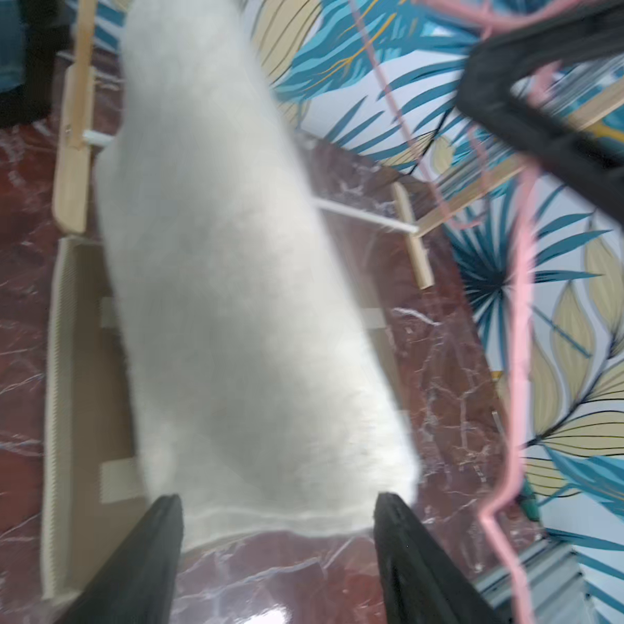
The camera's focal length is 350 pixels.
Give the lateral move that would center the gripper on the fabric @ (192, 228). I need it in cm.
4.5 centimetres to the left.
How far ahead of the fingertips, along the gripper's axis, is the fabric @ (192, 228) in cm?
12.3 centimetres.
In the wrist-mounted camera's picture, how far above or below the tool's aim does the fabric @ (192, 228) appear in cm?
4.0 centimetres up.
